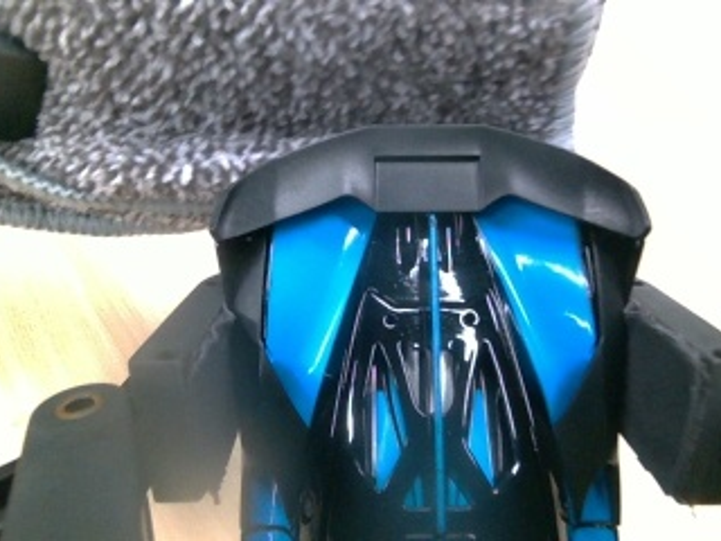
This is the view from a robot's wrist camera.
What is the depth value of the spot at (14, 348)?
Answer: 0.190 meters
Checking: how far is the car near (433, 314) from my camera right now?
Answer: 0.075 meters
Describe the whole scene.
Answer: A shiny blue and black plastic object that looks like a toy car is seen up close between two dark gripper pads. Behind it lies a fuzzy grey fabric item with a stitched edge. They rest on a pale surface that looks like light wood and is very bright on the right.
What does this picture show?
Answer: It shows a close-up of a glossy blue and black object resembling a toy car between dark gripper fingers, with a fuzzy grey cloth behind it on a light surface.
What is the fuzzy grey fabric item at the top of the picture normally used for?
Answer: A fuzzy fabric item like this is normally used for wiping or cleaning surfaces.
